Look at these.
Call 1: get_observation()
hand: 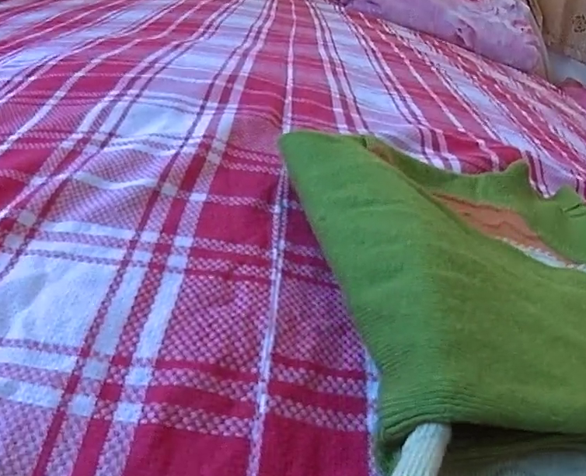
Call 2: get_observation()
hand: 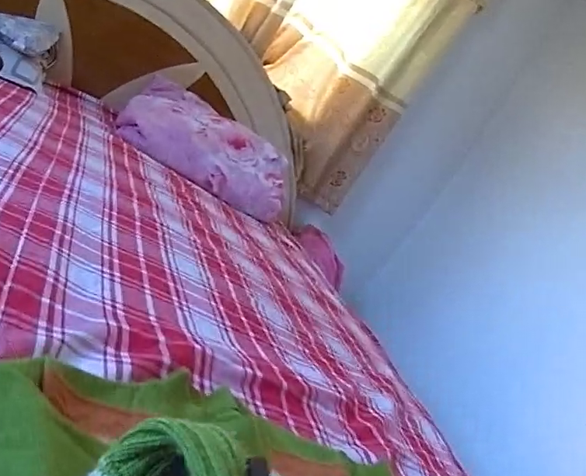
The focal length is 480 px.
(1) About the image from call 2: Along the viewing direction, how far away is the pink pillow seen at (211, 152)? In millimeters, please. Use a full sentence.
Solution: From the lens, the pink pillow seen at (211, 152) is about 1507 mm away.
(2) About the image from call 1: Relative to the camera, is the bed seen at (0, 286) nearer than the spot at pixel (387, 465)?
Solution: No.
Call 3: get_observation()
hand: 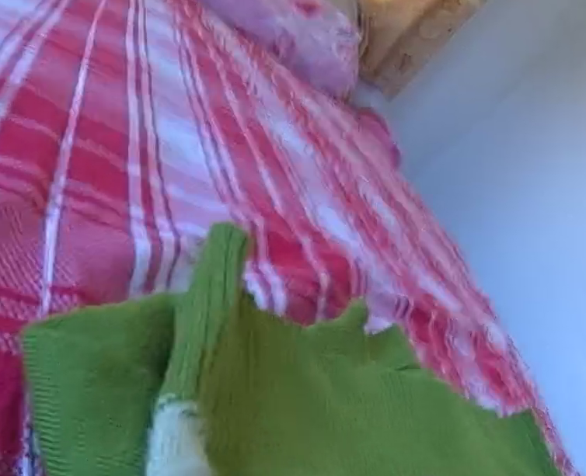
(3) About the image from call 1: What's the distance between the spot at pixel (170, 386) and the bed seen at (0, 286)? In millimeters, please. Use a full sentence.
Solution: Going straight from the spot at pixel (170, 386) to the bed seen at (0, 286) covers 77 mm.
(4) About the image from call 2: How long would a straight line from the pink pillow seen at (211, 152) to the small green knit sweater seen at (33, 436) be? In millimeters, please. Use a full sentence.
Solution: The pink pillow seen at (211, 152) and the small green knit sweater seen at (33, 436) are 1346 mm apart.
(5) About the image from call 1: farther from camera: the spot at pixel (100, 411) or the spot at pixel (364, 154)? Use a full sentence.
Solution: Of the two, the spot at pixel (100, 411) and the spot at pixel (364, 154), the farther is the spot at pixel (364, 154).
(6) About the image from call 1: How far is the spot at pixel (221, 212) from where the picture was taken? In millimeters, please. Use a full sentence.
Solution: Seen from the camera, the spot at pixel (221, 212) lies at a depth of 214 mm.
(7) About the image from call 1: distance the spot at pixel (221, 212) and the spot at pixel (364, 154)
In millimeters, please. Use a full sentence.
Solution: The distance of the spot at pixel (221, 212) from the spot at pixel (364, 154) is about 79 mm.
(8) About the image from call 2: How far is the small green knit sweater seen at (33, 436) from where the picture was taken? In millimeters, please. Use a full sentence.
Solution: The picture puts the small green knit sweater seen at (33, 436) at a depth of 222 mm.
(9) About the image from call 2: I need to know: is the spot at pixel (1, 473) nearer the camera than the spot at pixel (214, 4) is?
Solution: Yes.
